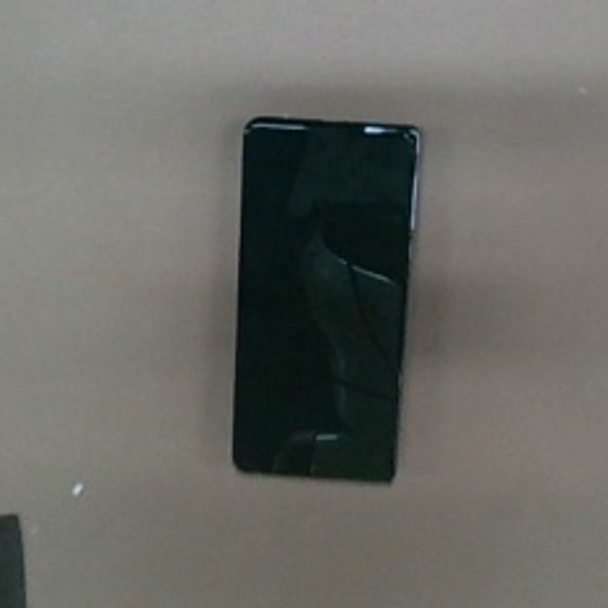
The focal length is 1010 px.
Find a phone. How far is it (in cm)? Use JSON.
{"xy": [327, 298], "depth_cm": 42.0}
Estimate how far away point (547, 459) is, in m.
0.449
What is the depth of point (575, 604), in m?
0.465
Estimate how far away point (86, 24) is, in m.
0.404
